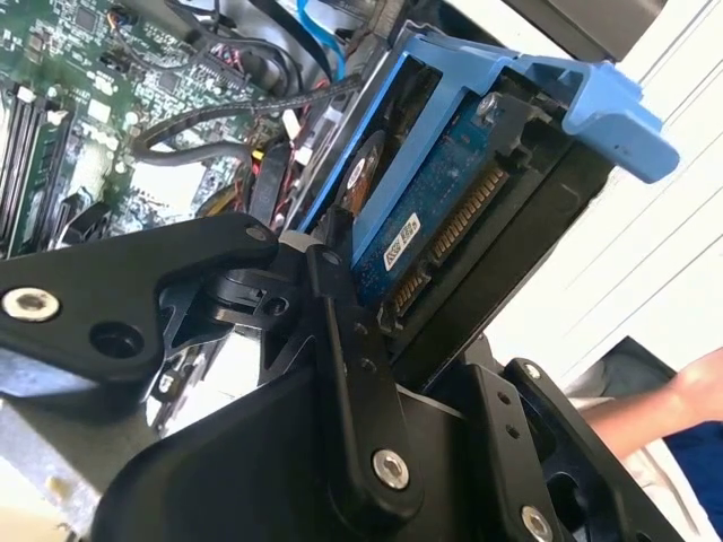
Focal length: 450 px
Query: At what distance from the camera does the disk at (x=447, y=185) appear?
Result: about 10.9cm
Query: Which one is deeper in the image, the spot at (x=122, y=107) or the spot at (x=672, y=382)?
Result: the spot at (x=672, y=382)
Query: Can you tell me whether the spot at (x=661, y=50) or the spot at (x=662, y=334) is closer to the camera?
Result: the spot at (x=661, y=50)
Query: Camera-to-spot at (x=124, y=197) range?
Result: about 35.4cm
Query: Judge whether the spot at (x=419, y=474) lies more than 13cm away from the camera.
Result: no
Query: Tell me the distance from the viewpoint to the spot at (x=118, y=270).
Result: about 7.7cm
